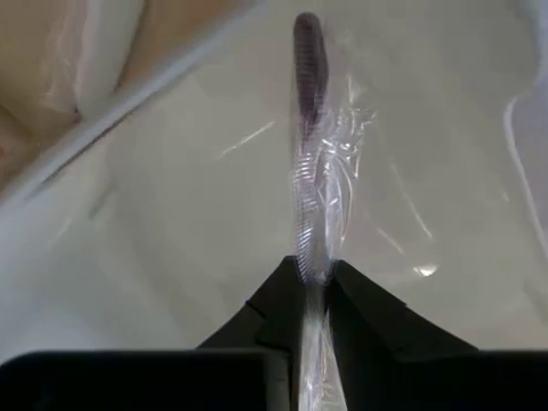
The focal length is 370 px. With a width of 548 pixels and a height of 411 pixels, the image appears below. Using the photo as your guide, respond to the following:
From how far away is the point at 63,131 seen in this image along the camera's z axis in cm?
13.9

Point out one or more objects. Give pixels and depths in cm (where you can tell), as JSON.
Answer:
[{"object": "wrapped toothbrush", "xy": [312, 171]}, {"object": "tray", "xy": [460, 148], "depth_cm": 12.6}]

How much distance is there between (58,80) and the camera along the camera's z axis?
0.128 meters

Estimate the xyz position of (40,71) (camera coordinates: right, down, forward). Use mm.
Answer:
(-80, -46, 127)

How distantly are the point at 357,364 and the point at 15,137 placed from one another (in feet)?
0.481

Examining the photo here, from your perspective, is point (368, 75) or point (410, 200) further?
point (410, 200)

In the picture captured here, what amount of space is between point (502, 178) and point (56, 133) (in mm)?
165

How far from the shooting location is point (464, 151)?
0.416 feet

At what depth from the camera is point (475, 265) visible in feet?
0.515

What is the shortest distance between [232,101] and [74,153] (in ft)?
0.215

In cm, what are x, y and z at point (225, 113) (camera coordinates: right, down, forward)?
(-1.6, -3.1, 12.6)

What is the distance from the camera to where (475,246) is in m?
0.150

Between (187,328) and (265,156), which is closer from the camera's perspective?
(265,156)

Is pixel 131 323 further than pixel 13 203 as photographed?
Yes

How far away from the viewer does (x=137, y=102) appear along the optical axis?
0.412 feet

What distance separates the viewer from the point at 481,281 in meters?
0.162

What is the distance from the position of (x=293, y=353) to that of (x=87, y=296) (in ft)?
0.499

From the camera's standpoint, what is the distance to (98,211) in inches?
6.07
